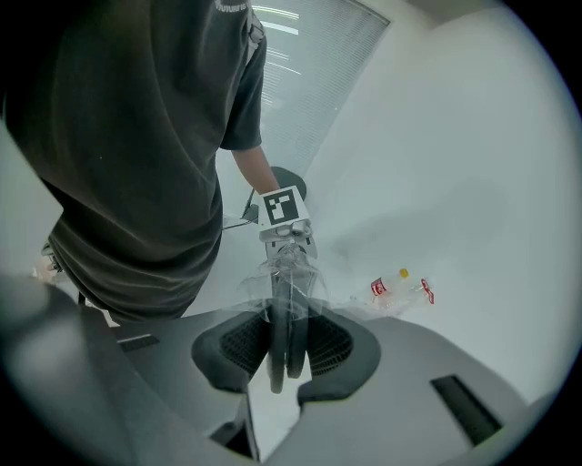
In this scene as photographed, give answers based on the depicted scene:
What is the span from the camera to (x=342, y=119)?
2.918 feet

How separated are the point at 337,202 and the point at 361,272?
473 mm

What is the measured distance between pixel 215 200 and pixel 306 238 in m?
0.179

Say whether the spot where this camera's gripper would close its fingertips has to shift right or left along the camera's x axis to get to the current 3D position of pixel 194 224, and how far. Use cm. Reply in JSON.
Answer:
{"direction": "left", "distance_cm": 12.7}

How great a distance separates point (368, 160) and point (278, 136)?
2.498 feet

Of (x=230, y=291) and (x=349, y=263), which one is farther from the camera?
(x=349, y=263)

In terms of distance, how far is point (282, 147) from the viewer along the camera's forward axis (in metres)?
1.077

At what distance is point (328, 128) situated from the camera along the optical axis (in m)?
0.933

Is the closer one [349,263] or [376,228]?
[376,228]

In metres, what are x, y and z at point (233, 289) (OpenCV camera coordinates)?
(-0.160, 0.166, 0.356)

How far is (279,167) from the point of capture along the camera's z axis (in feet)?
3.889

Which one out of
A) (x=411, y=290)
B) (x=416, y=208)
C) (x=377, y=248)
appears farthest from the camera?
(x=377, y=248)

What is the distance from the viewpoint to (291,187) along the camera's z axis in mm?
222

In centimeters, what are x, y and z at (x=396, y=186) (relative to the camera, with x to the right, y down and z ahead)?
(44.2, -18.6, 47.0)

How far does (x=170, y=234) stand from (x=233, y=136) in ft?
0.847

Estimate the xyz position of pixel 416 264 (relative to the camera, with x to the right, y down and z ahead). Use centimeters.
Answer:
(38.0, 10.0, 32.0)

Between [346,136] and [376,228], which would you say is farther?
[346,136]

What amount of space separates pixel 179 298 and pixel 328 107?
1.344 meters

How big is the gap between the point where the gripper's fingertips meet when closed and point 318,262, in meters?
0.495

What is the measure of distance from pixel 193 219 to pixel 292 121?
45.70 inches

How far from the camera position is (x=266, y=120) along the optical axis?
94.2 cm

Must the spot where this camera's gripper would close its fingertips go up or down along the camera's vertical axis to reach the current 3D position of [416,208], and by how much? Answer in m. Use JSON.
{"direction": "up", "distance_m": 0.129}

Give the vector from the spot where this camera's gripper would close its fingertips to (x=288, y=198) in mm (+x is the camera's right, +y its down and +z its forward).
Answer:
(5, -107, 119)

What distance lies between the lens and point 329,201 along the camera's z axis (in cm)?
93.3

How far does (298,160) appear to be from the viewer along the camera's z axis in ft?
3.712

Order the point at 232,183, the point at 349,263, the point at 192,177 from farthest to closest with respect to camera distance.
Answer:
the point at 232,183, the point at 349,263, the point at 192,177

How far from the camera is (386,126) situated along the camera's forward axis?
0.542 meters
